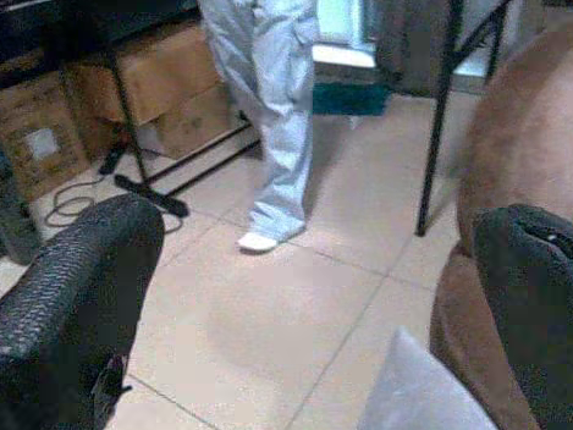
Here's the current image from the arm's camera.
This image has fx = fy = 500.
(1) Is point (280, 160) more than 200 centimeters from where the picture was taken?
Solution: nope
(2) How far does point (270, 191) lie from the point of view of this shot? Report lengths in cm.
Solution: About 135.1 centimeters from the camera.
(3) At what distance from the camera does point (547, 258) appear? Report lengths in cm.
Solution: Its depth is about 7.8 centimeters.
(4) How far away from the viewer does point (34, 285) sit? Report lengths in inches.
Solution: The camera is 2.6 inches from point (34, 285).
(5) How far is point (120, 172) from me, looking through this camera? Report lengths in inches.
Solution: Somewhere near 69.0 inches.
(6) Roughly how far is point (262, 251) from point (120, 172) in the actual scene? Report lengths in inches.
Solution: I'd say 27.3 inches.
